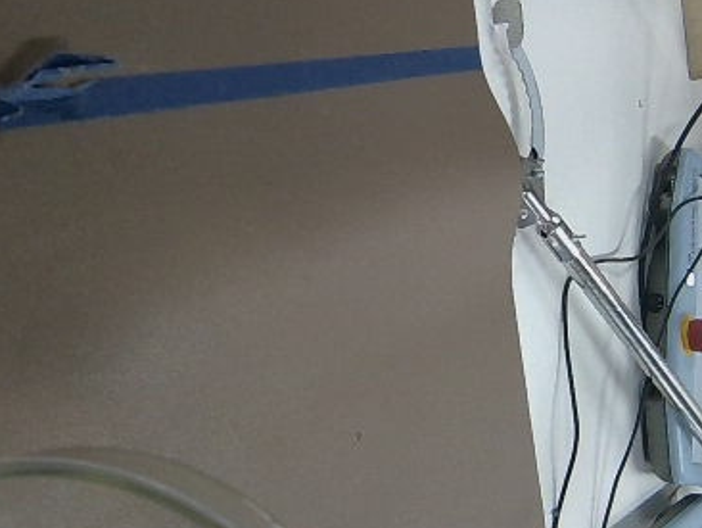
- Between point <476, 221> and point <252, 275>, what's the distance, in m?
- In the real scene, point <476, 221> and point <252, 275> are separated by 0.127 meters, point to point.
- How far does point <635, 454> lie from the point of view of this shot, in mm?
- Point <635, 454> has a depth from the camera of 753 millimeters.
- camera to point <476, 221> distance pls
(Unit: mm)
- The camera sees point <476, 221> at a depth of 359 millimeters.
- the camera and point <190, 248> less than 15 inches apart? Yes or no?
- yes
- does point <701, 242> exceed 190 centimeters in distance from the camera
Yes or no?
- no
